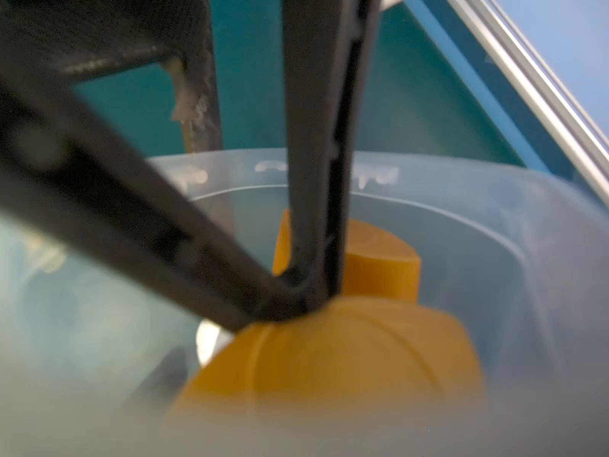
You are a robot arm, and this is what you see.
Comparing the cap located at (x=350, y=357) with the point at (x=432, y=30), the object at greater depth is the point at (x=432, y=30).
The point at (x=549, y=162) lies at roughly 408 mm from the camera.
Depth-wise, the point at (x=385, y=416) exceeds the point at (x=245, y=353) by 148 mm.
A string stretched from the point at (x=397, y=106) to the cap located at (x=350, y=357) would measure 391 mm.
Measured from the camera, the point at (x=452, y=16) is 399 mm away.
